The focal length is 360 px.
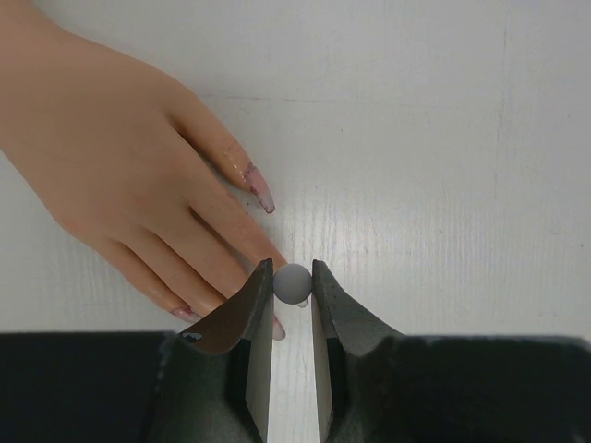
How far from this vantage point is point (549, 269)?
236 mm

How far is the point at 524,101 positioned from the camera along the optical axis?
22.4 cm

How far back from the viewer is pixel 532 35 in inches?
8.70

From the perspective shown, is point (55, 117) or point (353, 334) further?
point (55, 117)

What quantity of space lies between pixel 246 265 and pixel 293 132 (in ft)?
0.253

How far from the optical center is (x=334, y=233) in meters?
0.208

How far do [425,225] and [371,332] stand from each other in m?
0.154

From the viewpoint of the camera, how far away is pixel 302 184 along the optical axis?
0.666ft

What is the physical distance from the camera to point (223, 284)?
18.0cm

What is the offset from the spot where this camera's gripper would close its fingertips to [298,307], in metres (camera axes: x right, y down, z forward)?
(0.002, 0.029, 0.058)

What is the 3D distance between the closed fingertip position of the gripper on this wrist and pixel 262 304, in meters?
0.051

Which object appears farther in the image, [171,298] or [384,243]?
[384,243]

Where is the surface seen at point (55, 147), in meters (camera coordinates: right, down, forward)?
(-0.102, -0.034, 0.151)

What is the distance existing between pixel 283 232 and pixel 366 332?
0.422ft

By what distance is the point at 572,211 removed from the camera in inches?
9.28

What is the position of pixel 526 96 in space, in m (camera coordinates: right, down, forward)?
(0.143, -0.082, 0.223)

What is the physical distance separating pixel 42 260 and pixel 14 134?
66 millimetres

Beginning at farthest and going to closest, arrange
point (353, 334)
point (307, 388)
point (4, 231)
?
point (307, 388) > point (4, 231) > point (353, 334)

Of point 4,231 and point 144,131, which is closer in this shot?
point 144,131

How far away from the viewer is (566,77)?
0.227 meters

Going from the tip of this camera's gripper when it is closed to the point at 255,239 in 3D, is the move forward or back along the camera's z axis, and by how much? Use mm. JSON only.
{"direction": "forward", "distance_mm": 30}

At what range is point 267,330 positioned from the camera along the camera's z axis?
97 millimetres

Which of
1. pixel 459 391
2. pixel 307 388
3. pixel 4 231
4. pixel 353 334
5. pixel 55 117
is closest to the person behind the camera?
pixel 459 391

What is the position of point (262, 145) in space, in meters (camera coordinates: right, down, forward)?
(-0.019, -0.045, 0.197)

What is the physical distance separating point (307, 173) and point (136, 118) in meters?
0.090

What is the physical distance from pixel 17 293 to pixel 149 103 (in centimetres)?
11.9

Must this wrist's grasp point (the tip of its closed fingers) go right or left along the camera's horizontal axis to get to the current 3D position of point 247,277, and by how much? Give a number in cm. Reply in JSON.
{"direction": "left", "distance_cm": 2.4}
